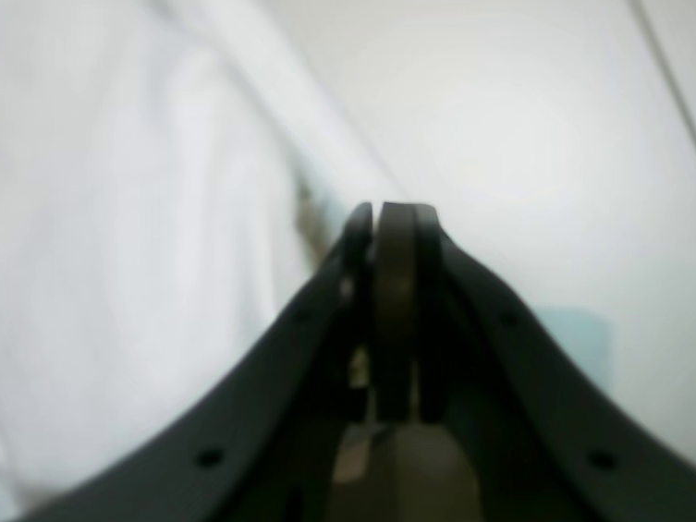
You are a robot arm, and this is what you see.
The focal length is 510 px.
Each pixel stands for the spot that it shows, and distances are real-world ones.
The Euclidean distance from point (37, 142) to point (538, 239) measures 0.154 m.
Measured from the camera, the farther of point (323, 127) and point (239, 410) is point (323, 127).
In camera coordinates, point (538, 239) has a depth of 0.136 m.
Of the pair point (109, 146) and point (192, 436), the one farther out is point (109, 146).
